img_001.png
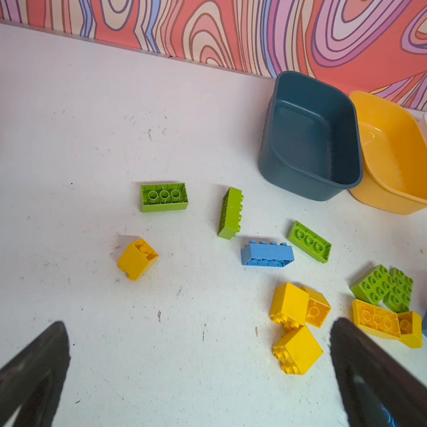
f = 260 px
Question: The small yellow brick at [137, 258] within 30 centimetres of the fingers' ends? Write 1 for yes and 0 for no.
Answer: 1

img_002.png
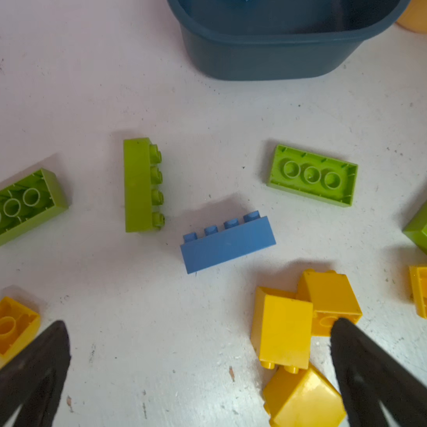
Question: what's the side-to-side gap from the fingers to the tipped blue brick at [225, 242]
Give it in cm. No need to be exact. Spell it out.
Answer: Two centimetres right

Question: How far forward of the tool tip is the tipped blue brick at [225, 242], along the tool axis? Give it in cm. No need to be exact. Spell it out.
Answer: Eight centimetres

